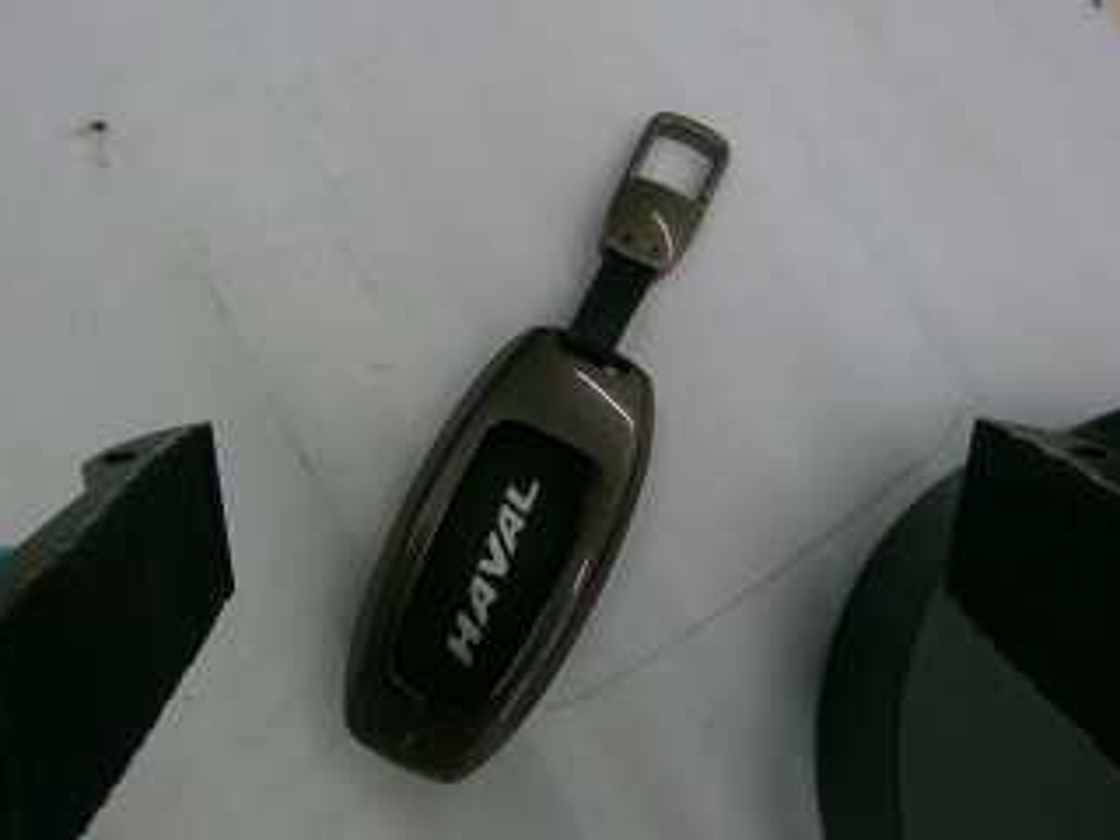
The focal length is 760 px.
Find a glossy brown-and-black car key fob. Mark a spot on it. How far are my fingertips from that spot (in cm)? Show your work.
Where the fingertips would meet: at (563, 463), depth ≈ 11.2 cm
Glossy brown-and-black car key fob: at (512, 523), depth ≈ 14.7 cm
Forward = object depth − fingertip depth = 14.7 − 11.2 = 3.5 cm
Right of the fingertips ≈ -0.7 cm
Down from the fingertips ≈ 1.4 cm
Total distance = √(forward² + right² + down²) = √(3.5² + (-0.7)² + 1.4²) = 3.8 cm
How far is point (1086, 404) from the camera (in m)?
0.172
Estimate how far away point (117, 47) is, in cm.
18.0
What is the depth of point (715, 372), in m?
0.170
